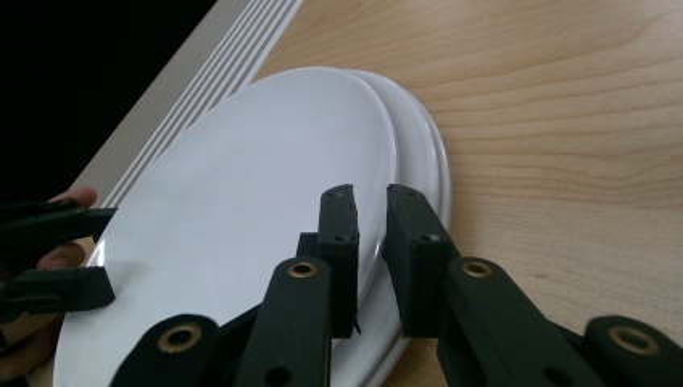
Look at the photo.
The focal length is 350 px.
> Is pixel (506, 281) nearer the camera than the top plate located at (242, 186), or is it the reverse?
pixel (506, 281)
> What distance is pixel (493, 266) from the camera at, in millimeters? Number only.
72
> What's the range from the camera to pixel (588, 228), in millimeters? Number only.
108
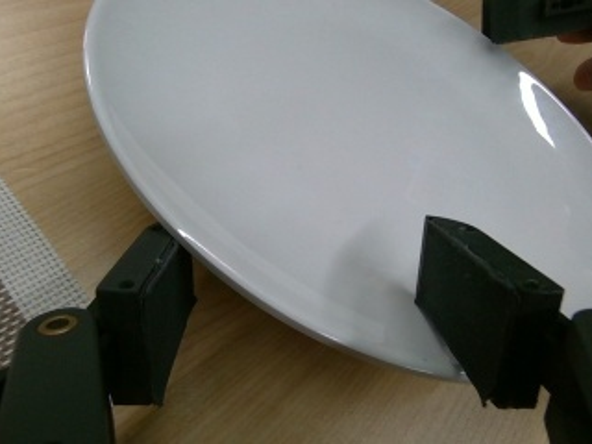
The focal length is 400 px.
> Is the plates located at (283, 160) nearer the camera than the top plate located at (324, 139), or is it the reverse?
plates
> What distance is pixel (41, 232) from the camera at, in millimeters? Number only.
106
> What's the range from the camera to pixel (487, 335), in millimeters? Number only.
73
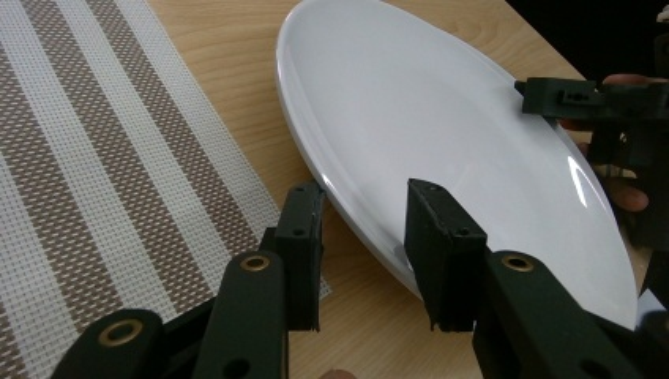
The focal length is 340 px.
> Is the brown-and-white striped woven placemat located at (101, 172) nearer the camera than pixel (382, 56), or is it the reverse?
brown-and-white striped woven placemat located at (101, 172)
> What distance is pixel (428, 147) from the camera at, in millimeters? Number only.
182
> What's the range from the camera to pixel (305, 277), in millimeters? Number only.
74
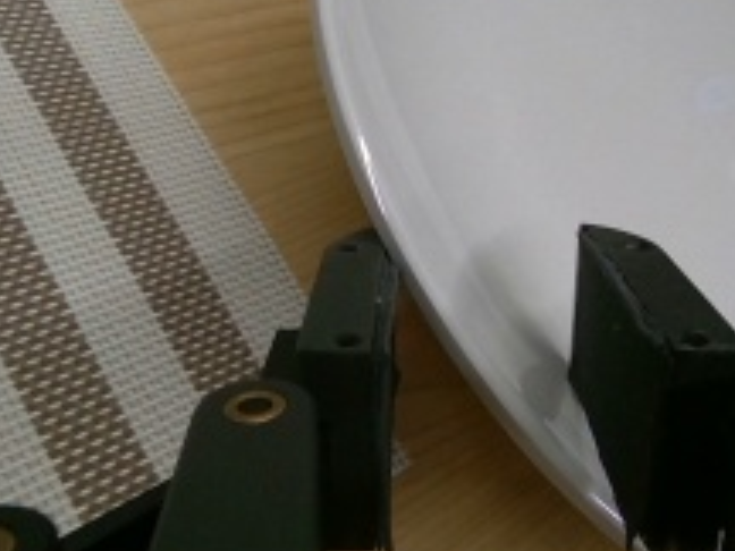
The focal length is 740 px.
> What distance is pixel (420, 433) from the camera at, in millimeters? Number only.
130
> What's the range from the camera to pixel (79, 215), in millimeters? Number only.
124
